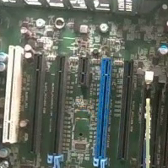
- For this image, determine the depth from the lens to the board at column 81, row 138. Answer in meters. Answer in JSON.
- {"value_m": 0.30}
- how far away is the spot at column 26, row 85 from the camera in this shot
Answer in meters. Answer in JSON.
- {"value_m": 0.31}
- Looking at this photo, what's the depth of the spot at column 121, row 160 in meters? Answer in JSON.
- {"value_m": 0.29}
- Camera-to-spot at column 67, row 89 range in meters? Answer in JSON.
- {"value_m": 0.31}
